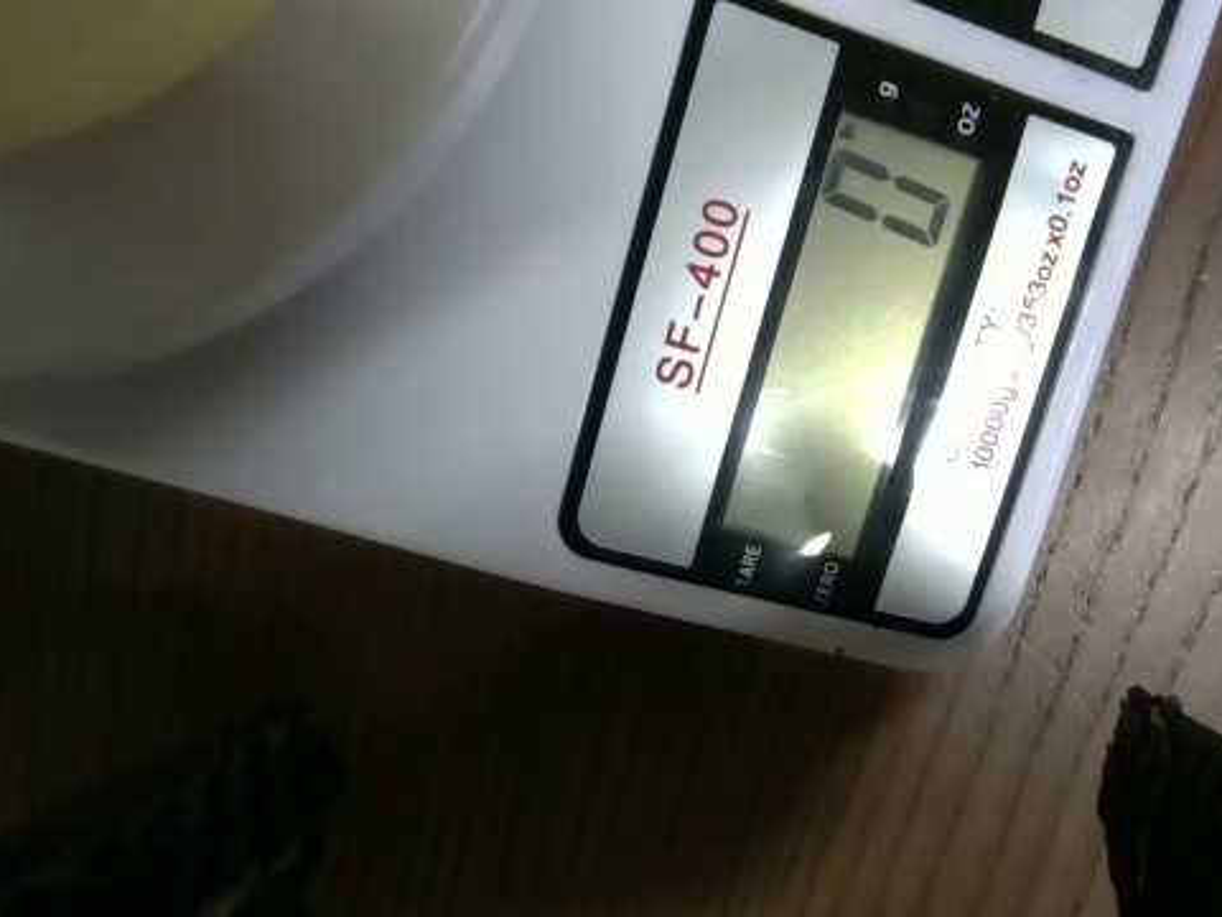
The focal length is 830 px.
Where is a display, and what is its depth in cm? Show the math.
Position in the image: (894, 187)
Opposite edges: (792, 544), (911, 136)
Span in pixels = sqrt((911 - 792)^2 + (544 - 136)^2) = 425 px
Real span: about 5.2 cm
Distance = focal length * real span / span in pixels = 830 * 5.2 / 425 = 10.2 cm
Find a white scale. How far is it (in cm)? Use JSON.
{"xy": [681, 380], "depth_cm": 9.9}
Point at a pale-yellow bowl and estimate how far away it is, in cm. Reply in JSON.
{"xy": [29, 67], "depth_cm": 7.5}
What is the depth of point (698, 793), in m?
0.129
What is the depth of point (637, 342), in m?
0.098
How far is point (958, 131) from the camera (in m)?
0.100
